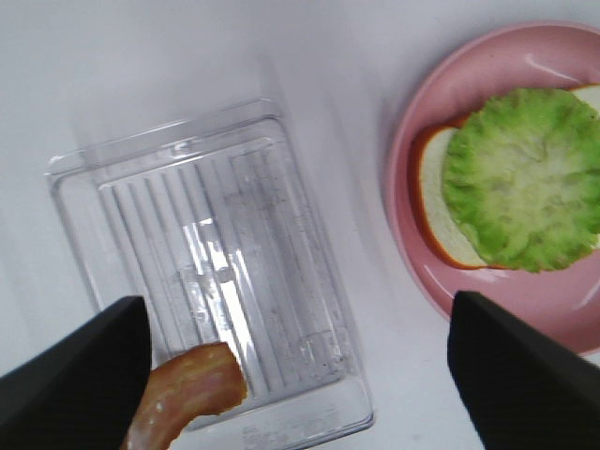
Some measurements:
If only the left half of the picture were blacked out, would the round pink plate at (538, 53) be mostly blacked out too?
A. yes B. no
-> B
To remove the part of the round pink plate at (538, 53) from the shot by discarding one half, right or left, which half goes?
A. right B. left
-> A
